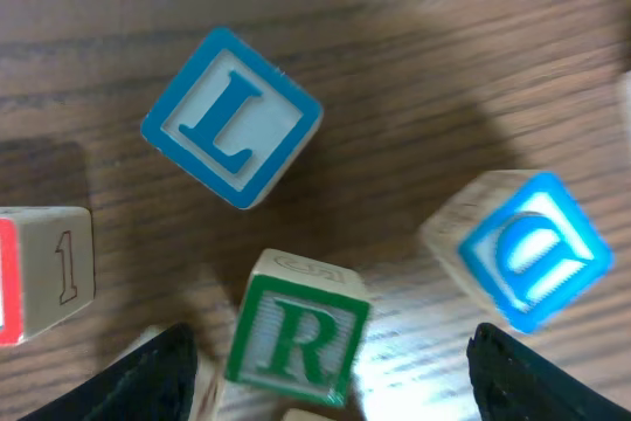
Shift needed to aim at the blue-topped cube @ (231, 121), excluding any forward motion? A rough figure will do.
2 centimetres left; 5 centimetres up

Shift needed to aim at the white cube @ (25, 284), excluding any forward motion? A rough figure will do.
7 centimetres left; 2 centimetres up

